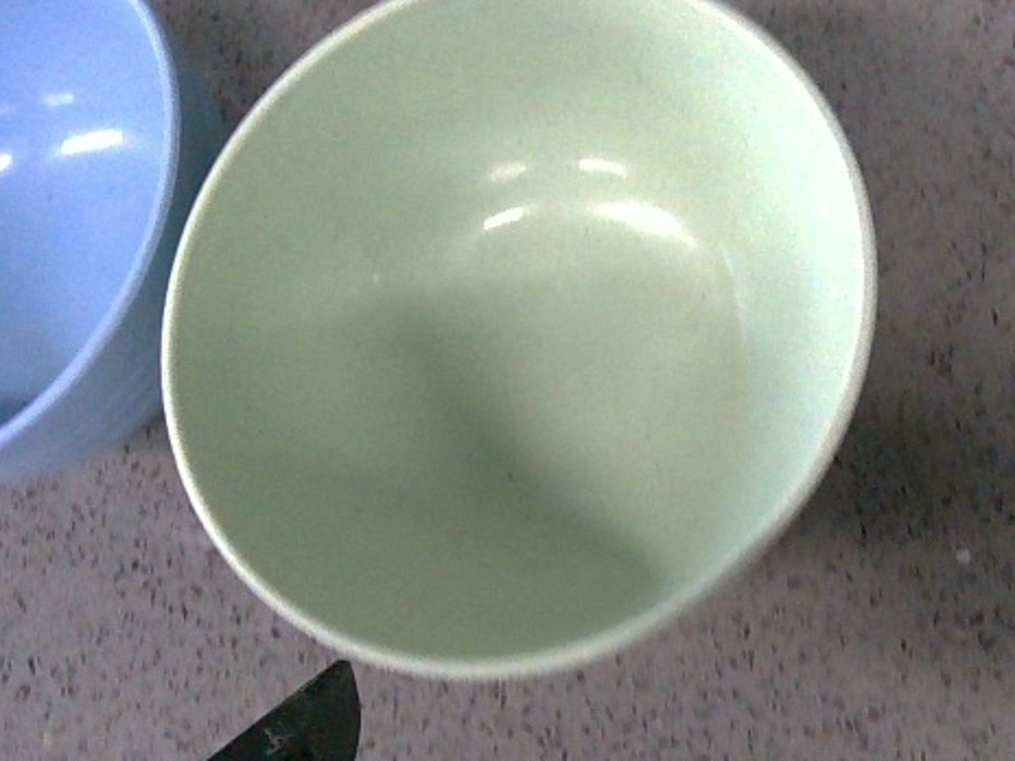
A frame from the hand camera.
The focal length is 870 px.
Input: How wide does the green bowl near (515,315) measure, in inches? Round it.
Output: 5
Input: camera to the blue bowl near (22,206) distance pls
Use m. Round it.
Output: 0.24
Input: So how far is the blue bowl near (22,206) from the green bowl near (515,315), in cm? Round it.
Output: 15
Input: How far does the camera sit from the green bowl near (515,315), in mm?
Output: 213
